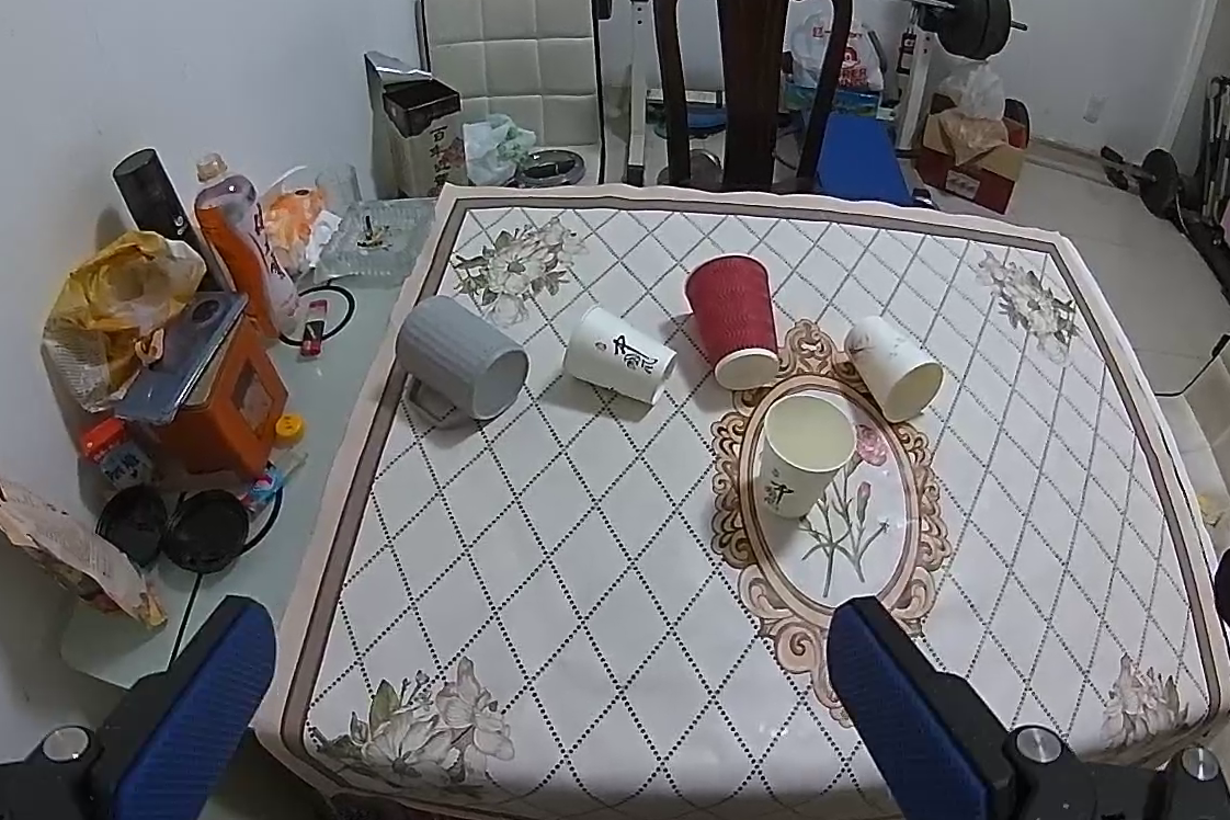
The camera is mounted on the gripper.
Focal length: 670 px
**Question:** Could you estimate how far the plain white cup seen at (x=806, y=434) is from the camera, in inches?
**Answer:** It's about 19.3 in away.

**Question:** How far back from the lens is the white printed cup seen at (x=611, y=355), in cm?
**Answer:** Its depth is about 59.4 cm.

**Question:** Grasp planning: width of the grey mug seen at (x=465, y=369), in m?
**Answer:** Looks like 0.123 m.

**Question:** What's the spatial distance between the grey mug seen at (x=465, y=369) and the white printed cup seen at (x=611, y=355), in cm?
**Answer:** My estimate is 12.9 cm.

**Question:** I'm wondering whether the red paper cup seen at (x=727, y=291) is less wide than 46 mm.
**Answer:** nope

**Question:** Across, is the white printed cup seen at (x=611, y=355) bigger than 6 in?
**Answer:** nope

